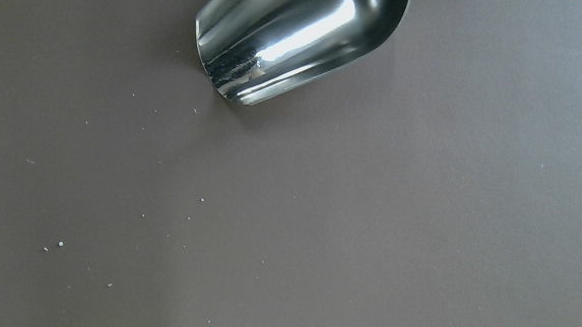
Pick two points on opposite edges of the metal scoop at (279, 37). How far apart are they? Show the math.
Physical size ≈ 12.6 cm
Edges: (197, 37), (387, 37)
Apparent size = 387 - 197 = 190 px
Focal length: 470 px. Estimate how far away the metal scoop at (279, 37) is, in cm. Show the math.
Depth = focal length * physical size / apparent size = 470 * 12.6 / 190 = 31.2 cm
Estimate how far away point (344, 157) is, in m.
0.343
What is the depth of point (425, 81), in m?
0.346
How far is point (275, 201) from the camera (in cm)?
34.1
